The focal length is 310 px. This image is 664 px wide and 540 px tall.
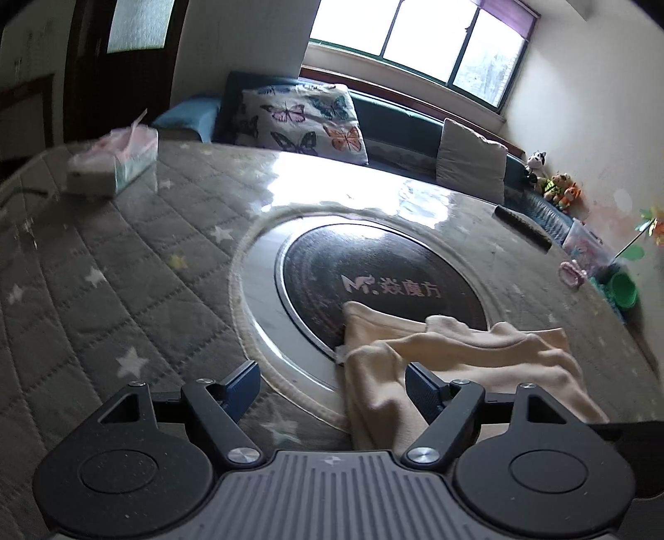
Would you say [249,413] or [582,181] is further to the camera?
[582,181]

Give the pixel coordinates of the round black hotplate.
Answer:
(374, 278)

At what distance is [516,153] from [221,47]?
8.127 ft

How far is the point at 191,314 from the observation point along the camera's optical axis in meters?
0.214

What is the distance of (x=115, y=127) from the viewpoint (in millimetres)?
1480

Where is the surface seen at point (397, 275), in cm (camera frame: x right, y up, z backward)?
(6.7, 1.9, -32.7)

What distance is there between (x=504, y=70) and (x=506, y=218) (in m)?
2.792

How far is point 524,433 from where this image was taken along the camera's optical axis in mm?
61

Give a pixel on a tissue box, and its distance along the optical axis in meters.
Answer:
(116, 162), 0.264 meters

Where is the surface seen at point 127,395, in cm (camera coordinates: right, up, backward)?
(-6.5, -3.2, -7.7)

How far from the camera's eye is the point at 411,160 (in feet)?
6.015

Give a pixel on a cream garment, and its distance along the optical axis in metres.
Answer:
[465,362], 0.235 metres

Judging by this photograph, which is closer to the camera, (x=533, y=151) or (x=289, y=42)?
(x=289, y=42)

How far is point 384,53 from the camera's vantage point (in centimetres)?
199.1

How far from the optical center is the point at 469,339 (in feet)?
0.824

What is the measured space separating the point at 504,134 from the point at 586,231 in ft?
4.935

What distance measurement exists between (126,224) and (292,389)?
0.240 metres

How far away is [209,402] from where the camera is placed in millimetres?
82

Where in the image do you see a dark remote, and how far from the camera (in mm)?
(523, 226), 608 mm

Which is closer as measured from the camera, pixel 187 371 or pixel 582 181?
pixel 187 371

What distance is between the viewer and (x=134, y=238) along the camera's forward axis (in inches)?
9.93

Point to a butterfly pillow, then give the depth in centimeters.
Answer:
(303, 118), 132.3 centimeters
